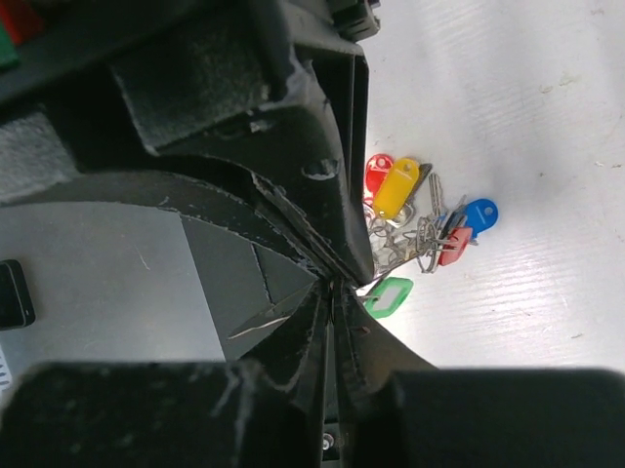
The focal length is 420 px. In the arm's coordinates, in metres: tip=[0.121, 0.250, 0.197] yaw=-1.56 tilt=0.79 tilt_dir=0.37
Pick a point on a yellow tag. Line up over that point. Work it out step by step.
Yellow tag: pixel (401, 179)
Going straight down, the gripper lands at: (415, 225)
Offset right in the picture ≈ -0.010 m
Offset up in the picture ≈ 0.034 m
Picture right, in the arm's axes = (cos(yaw), sin(yaw)) = (cos(-1.56), sin(-1.56)) = (0.011, -1.000)
Picture up, in the arm's axes = (-sin(yaw), cos(yaw)) = (1.000, 0.011)
Move = offset right · picture right + offset up · picture up = -0.010 · (0.011, -1.000) + 0.034 · (1.000, 0.011) = (0.034, 0.010) m
New position = tip + move = (0.121, 0.250) + (0.034, 0.010) = (0.155, 0.260) m
Length of the move = √(0.034² + 0.010²) = 0.035 m
Lined up before the move (within 0.02 m)? 0.035 ≥ 0.02, so no
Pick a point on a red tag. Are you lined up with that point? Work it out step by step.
Red tag: pixel (378, 166)
Going straight down, the gripper lands at: (415, 225)
Offset right in the picture ≈ -0.030 m
Offset up in the picture ≈ 0.044 m
Picture right, in the arm's axes = (cos(yaw), sin(yaw)) = (cos(-1.56), sin(-1.56)) = (0.011, -1.000)
Picture up, in the arm's axes = (-sin(yaw), cos(yaw)) = (1.000, 0.011)
Move = offset right · picture right + offset up · picture up = -0.030 · (0.011, -1.000) + 0.044 · (1.000, 0.011) = (0.044, 0.030) m
New position = tip + move = (0.121, 0.250) + (0.044, 0.030) = (0.165, 0.280) m
Length of the move = √(0.044² + 0.030²) = 0.053 m
Lined up (within 0.02 m)? 0.053 ≥ 0.02, so no
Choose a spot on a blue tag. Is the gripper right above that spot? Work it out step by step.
Blue tag: pixel (481, 210)
Going straight down, the gripper lands at: (415, 225)
Offset right in the picture ≈ 0.048 m
Offset up in the picture ≈ 0.013 m
Picture right, in the arm's axes = (cos(yaw), sin(yaw)) = (cos(-1.56), sin(-1.56)) = (0.011, -1.000)
Picture up, in the arm's axes = (-sin(yaw), cos(yaw)) = (1.000, 0.011)
Move = offset right · picture right + offset up · picture up = 0.048 · (0.011, -1.000) + 0.013 · (1.000, 0.011) = (0.014, -0.048) m
New position = tip + move = (0.121, 0.250) + (0.014, -0.048) = (0.135, 0.202) m
Length of the move = √(0.014² + (-0.048)²) = 0.050 m
Lined up (within 0.02 m)? 0.050 ≥ 0.02, so no
